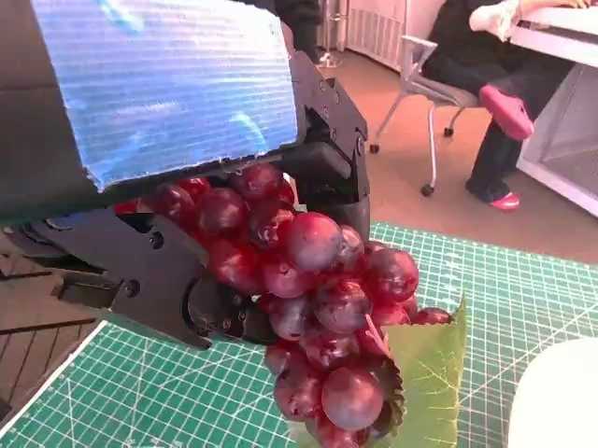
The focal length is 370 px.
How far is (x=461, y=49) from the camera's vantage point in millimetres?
1604

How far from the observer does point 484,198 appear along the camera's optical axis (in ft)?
5.942

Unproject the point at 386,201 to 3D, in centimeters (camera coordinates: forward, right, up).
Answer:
(182.5, 44.0, 12.6)

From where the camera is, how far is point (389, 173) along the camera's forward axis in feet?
6.693

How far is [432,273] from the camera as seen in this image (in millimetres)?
349

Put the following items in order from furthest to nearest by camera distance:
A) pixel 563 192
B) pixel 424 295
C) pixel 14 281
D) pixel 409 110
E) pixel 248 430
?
pixel 409 110, pixel 563 192, pixel 14 281, pixel 424 295, pixel 248 430

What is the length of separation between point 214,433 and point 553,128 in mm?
2057

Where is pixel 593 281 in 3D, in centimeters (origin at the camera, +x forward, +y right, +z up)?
(33.5, 27.4, -5.1)

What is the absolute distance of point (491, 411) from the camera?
0.810ft

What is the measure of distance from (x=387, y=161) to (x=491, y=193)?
598mm

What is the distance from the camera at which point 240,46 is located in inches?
2.57

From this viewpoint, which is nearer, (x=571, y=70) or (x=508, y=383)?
(x=508, y=383)

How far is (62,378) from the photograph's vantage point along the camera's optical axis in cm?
26.7

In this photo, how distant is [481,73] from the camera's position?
1.561m

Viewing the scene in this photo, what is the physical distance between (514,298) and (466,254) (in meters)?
0.062

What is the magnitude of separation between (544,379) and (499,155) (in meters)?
1.739

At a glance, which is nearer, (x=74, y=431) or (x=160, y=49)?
(x=160, y=49)

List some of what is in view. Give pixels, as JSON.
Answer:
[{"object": "grapes", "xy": [318, 308]}]
